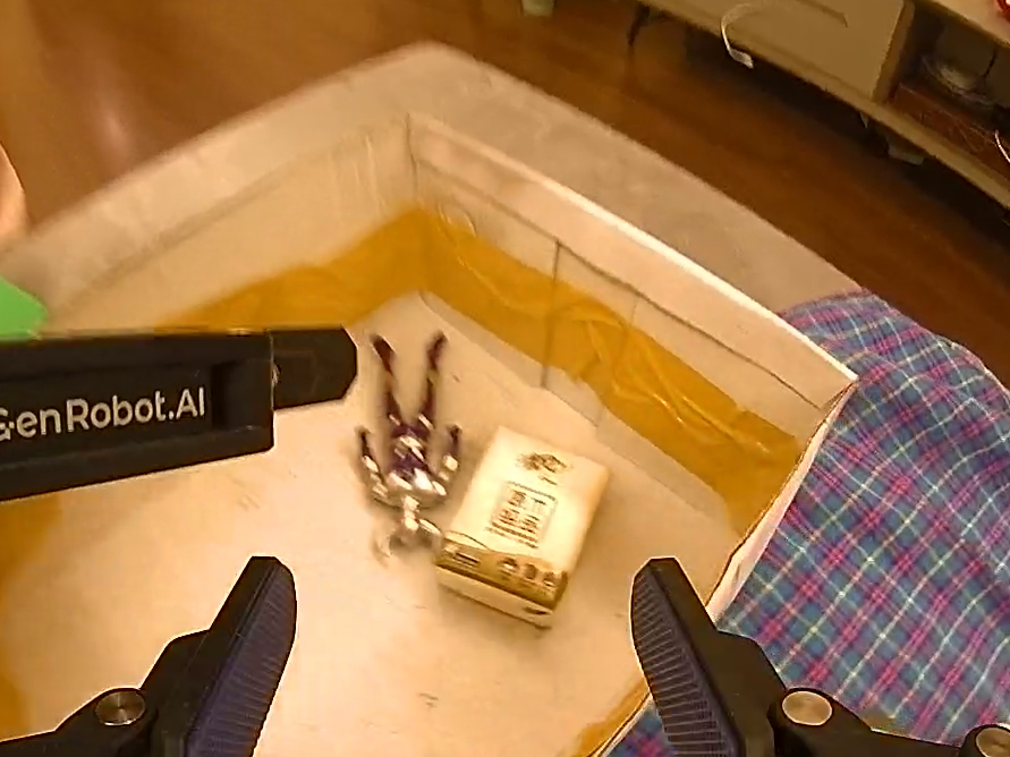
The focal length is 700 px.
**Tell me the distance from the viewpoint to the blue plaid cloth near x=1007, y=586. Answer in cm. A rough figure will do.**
The camera is 27 cm from the blue plaid cloth near x=1007, y=586.

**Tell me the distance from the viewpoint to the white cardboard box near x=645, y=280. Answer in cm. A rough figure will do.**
The camera is 25 cm from the white cardboard box near x=645, y=280.

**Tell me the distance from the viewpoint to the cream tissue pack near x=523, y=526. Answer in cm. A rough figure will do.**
The camera is 28 cm from the cream tissue pack near x=523, y=526.

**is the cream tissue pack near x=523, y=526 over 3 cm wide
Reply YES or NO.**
YES

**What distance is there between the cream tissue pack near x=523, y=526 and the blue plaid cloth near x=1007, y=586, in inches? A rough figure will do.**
10 in

